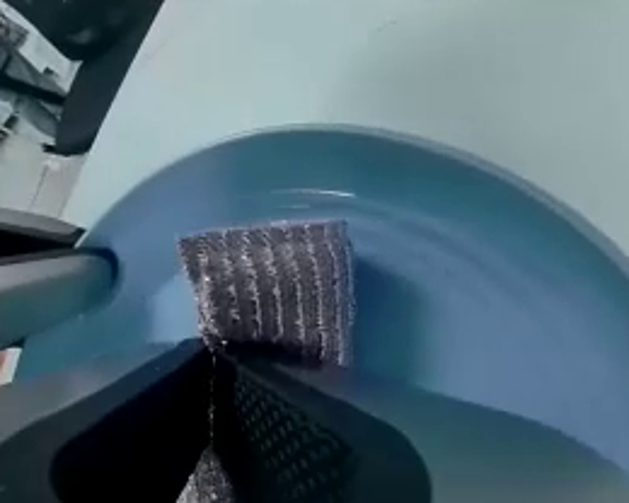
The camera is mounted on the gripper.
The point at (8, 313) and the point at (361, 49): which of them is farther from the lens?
the point at (361, 49)
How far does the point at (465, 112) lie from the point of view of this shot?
5.0in
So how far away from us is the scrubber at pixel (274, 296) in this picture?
4.4in
